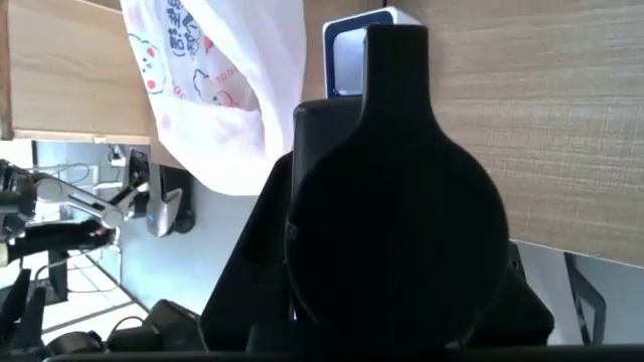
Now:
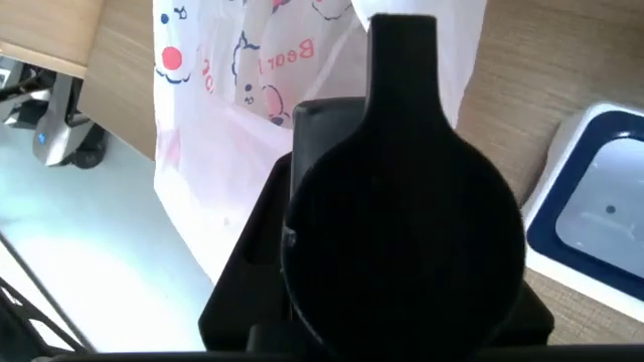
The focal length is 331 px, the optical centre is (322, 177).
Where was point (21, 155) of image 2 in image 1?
[144, 240]
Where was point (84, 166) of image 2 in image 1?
[183, 231]
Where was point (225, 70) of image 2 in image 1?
[191, 89]
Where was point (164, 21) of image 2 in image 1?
[144, 71]
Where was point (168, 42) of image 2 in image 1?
[148, 79]
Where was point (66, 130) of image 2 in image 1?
[165, 206]
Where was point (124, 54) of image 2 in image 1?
hidden
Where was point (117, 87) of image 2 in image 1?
hidden
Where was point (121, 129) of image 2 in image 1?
[173, 160]
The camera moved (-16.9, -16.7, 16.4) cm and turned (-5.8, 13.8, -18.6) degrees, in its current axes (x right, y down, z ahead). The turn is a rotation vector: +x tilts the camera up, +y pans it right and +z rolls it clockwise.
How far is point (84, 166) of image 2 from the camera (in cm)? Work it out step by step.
In image 1: (183, 231)
Lens distortion: small
With the camera's turn undone = (183, 231) rotated by (5.8, -13.8, 18.6) degrees = (72, 135)
Shift in y = 135 - 166 = -31 px
Pixels from centre = 135 - 177 = -42 px
Depth = (focal length * move down - pixels from centre * move ahead) / shift = (331 * (-16.7) - (-42) * 16.4) / (-31) = (-5527.7 - (-688.8)) / (-31) = -4838.9 / (-31) = 156.1 cm
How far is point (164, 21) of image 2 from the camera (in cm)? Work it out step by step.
In image 1: (144, 71)
Lens distortion: small
With the camera's turn undone = (144, 71) rotated by (5.8, -13.8, 18.6) degrees = (75, -68)
Shift in x = 75 - 164 = -89 px
Pixels from centre = 75 - 322 = -247 px
Depth = (focal length * move right - pixels from centre * move ahead) / shift = (331 * (-16.9) - (-247) * 16.4) / (-89) = (-5593.9 - (-4050.8)) / (-89) = -1543.1 / (-89) = 17.3 cm
